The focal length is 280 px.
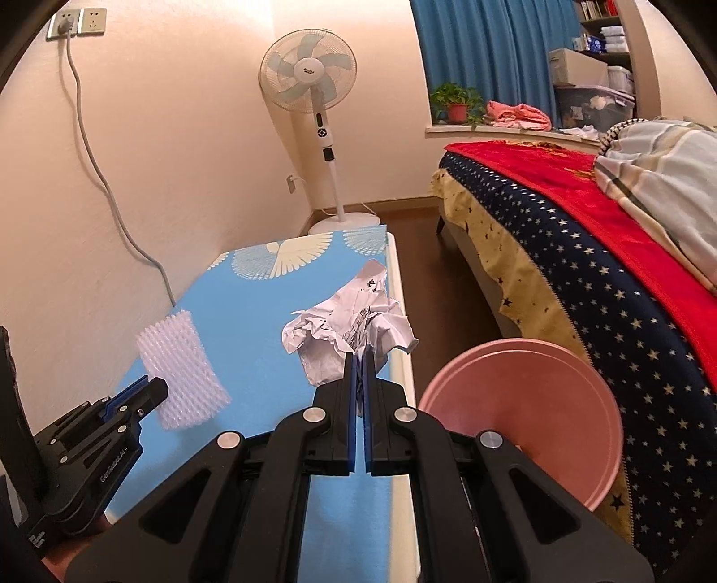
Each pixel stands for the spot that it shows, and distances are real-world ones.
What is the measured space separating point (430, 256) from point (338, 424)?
1190 mm

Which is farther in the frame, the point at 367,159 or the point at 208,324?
the point at 367,159

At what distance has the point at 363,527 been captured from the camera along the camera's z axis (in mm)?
171

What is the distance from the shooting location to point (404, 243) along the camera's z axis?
1.327 m

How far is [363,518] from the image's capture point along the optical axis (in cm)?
17.8

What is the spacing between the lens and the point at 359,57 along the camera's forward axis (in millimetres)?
1067

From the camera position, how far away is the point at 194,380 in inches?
7.21

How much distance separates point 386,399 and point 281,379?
27.0 centimetres

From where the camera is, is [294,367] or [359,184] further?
[359,184]

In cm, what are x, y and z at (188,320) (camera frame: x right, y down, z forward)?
(-13.8, 2.1, 19.4)

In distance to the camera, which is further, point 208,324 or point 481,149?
point 481,149

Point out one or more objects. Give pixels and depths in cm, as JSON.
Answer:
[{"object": "pink bin", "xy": [529, 403], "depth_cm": 32.3}]

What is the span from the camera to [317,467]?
6.6 cm

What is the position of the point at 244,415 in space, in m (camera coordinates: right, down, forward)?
(-0.136, 0.144, 0.287)

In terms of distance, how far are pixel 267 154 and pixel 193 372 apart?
1102 mm

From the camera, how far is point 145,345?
0.572 feet

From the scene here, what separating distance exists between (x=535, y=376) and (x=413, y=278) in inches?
31.61

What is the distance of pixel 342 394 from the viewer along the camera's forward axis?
0.094 m
